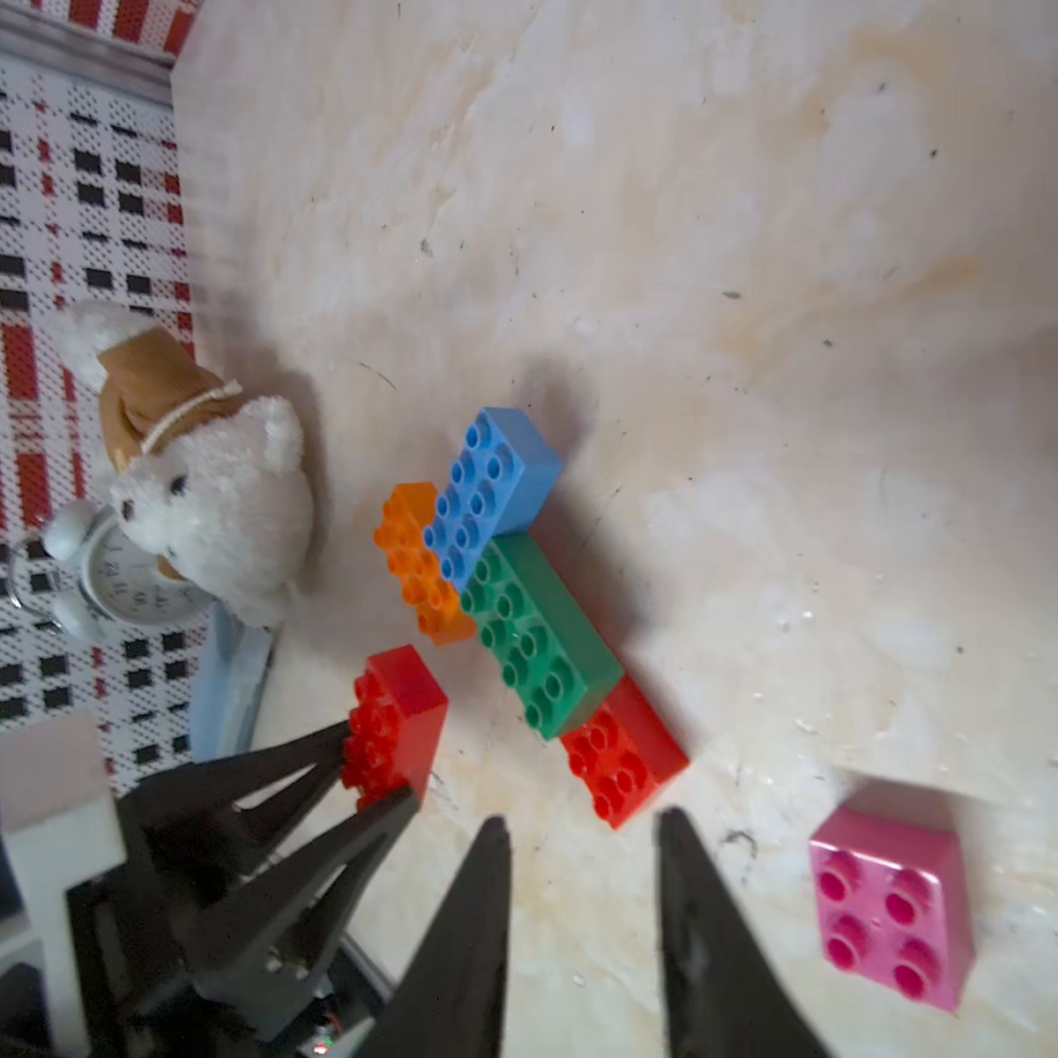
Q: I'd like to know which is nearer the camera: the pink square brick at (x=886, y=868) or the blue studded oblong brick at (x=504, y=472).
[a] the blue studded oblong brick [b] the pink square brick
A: [b]
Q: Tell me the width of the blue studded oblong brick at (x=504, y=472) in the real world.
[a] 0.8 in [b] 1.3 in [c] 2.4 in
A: [b]
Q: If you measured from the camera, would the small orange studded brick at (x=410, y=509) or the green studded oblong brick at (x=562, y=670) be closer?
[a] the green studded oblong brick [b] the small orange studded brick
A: [a]
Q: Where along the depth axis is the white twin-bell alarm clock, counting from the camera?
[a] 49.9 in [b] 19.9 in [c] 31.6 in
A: [b]
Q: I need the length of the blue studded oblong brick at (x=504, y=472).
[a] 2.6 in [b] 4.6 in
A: [a]
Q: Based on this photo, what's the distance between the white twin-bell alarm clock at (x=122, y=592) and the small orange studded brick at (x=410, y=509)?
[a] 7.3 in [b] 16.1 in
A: [b]
